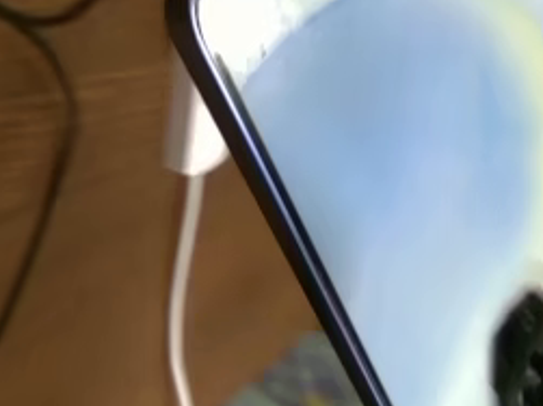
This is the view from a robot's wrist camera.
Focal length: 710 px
Input: How far does the camera sit from the spot at pixel (70,305) in cm? Format: JSON
Output: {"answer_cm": 50.4}
Input: If I'm looking through this camera, how far away is the spot at pixel (522,165) in cm? Format: JSON
Output: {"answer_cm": 14.4}
Input: Which of the spot at pixel (221,206) and the spot at pixel (236,353) is at the greater distance from the camera? Format: JSON
Output: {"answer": "spot at pixel (236,353)"}
